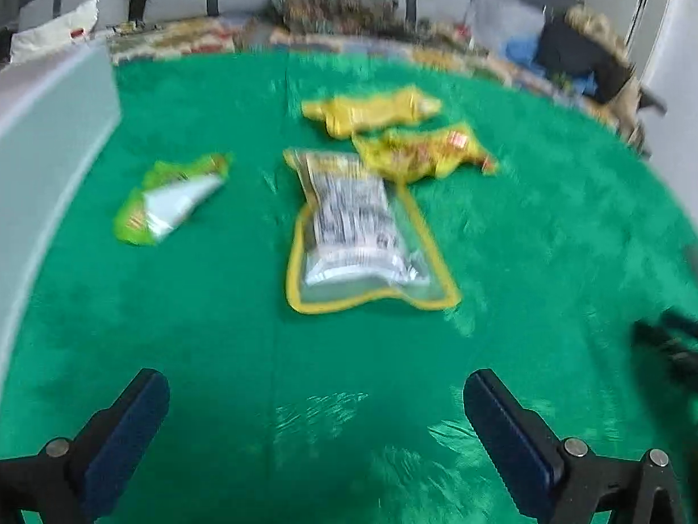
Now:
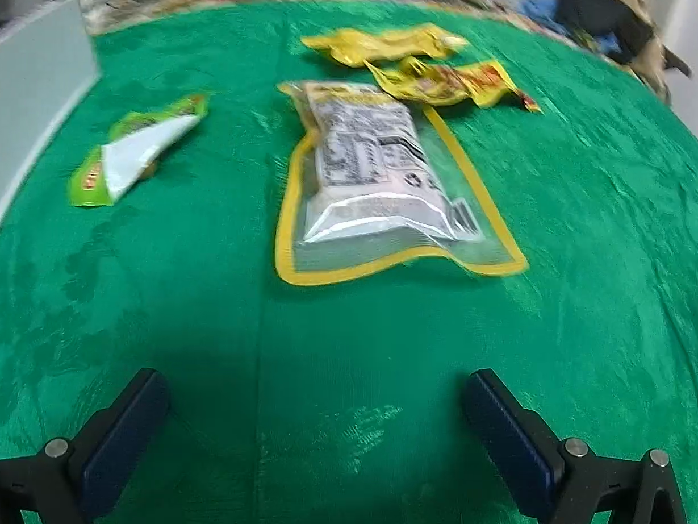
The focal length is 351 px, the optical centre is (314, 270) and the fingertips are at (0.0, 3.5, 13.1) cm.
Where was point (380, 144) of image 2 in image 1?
[360, 212]
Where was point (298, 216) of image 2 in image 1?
[301, 264]
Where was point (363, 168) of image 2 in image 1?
[347, 231]
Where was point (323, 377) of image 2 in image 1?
[318, 376]
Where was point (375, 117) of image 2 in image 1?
[357, 189]
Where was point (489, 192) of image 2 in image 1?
[438, 246]
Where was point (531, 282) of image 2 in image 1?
[464, 314]
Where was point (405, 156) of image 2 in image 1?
[377, 222]
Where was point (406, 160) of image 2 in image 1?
[378, 225]
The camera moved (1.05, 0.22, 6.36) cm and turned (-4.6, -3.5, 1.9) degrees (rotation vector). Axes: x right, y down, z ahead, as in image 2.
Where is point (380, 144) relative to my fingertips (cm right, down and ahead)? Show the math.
Same point in image 1: (360, 212)
Lens distortion: too large to triangulate
Depth by eye ≈ 15.0 cm
Right of the camera ≈ 3.0 cm
Down from the camera ≈ -5.7 cm
Offset = (right, down, depth) - fingertips = (3.0, -5.7, 15.0) - (0.0, 3.5, 13.1) = (3.0, -9.2, 1.9) cm
Between the fingers? no
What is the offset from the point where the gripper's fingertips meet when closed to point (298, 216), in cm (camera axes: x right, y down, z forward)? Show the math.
Same point in image 1: (301, 264)
Lens distortion: small
With the camera's turn undone = (301, 264) rotated by (4.6, 3.5, -1.9) degrees = (322, 236)
Parallax in x = 322 - 298 = 24 px
Pixels from centre = 322 - 314 = 8 px
Depth = (focal length · move right - pixels from centre · move ahead) / parallax = (351 · 1.05 - 8 · 6.36) / 24 = (368.55 - 50.88) / 24 = 317.67 / 24 = 13.2 cm
Right of the camera = (x - centre x) · depth / focal length = (298 - 314) · 13.2 / 351 = -0.6 cm
Down from the camera = (y - centre y) · depth / focal length = (216 - 270) · 13.2 / 351 = -2.0 cm
Offset = (right, down, depth) - fingertips = (-0.6, -2.0, 13.2) - (0.0, 3.5, 13.1) = (-0.6, -5.5, 0.1) cm
Between the fingers? no
